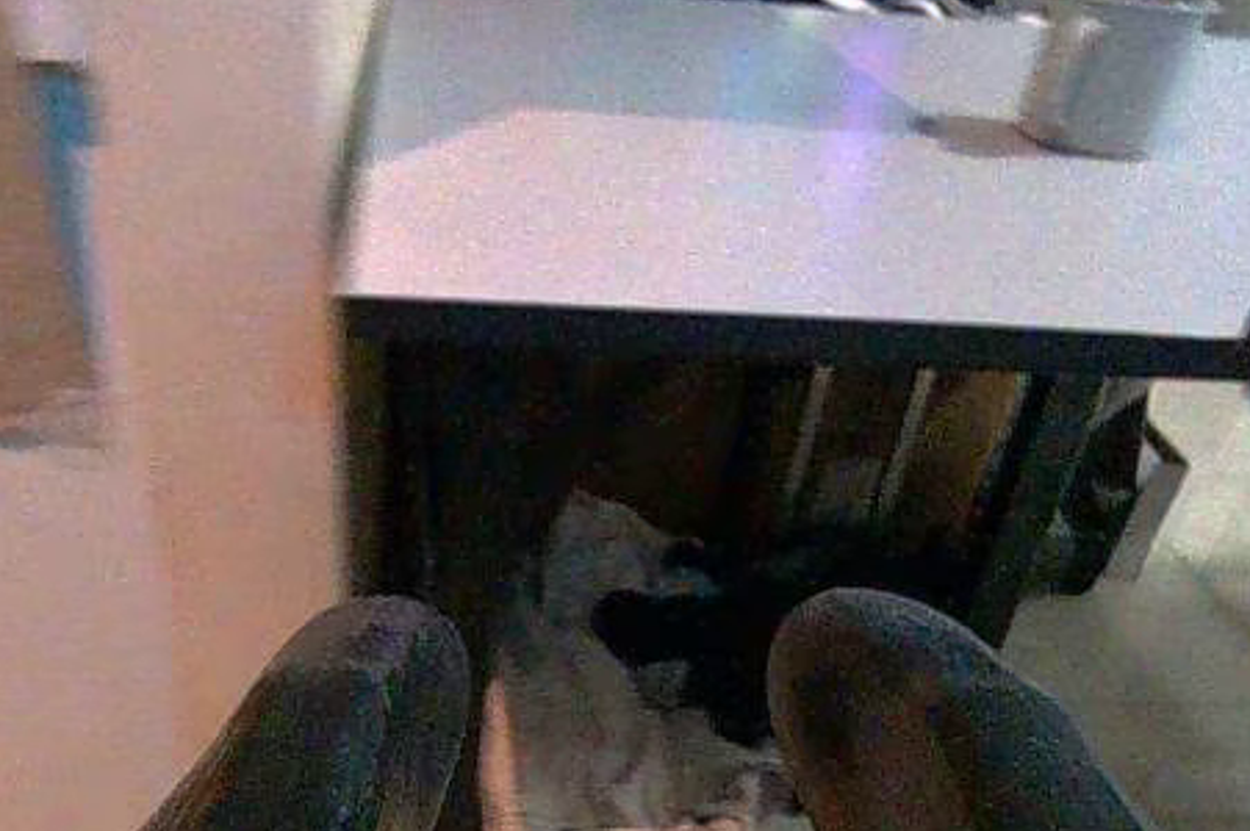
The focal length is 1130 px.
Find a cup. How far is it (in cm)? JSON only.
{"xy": [1115, 51], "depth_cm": 56.7}
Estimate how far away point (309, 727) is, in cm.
7.2
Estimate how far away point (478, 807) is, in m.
0.724
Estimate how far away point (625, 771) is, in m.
0.802
